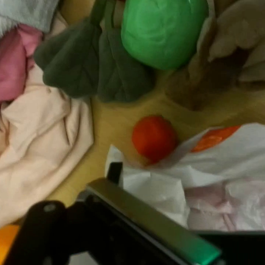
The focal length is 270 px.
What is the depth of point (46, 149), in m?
0.306
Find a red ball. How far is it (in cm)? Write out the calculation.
Location: (154, 137)
Edge pixels: (142, 118), (166, 157)
Size in the image = √((166 − 142)² + (157 − 118)²) = 46 px
Physical size ≈ 4.7 cm
Distance from the camera = focal length × physical size ÷ size in the image = 270 × 4.7 ÷ 46 = 27.6 cm
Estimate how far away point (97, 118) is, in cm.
32.0
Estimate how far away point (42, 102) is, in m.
0.298
